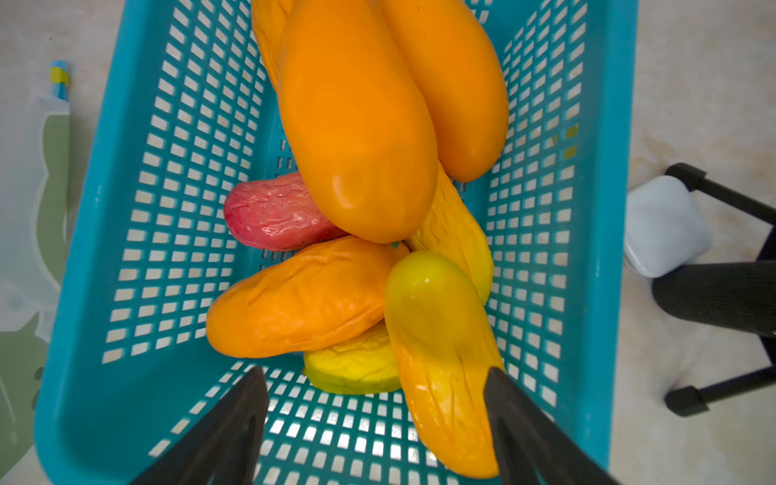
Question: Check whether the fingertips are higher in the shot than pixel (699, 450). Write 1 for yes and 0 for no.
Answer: 1.

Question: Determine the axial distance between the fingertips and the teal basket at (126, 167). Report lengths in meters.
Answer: The teal basket at (126, 167): 0.078 m.

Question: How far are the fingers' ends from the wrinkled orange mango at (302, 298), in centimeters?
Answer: Around 7.7 cm, I'd say.

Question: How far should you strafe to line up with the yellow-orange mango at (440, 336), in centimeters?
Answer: For the yellow-orange mango at (440, 336): 2.8 cm to the right.

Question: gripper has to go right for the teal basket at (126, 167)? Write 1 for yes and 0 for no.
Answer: 0

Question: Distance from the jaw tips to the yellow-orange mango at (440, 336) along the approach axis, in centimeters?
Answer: It's 3.0 cm.

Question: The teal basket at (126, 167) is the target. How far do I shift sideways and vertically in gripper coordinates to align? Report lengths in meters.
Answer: The sideways and vertical offset from the gripper's axis to the teal basket at (126, 167) is 0.135 m to the left and 0.052 m up.

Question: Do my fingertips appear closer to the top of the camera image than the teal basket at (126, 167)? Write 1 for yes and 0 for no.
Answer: 0.

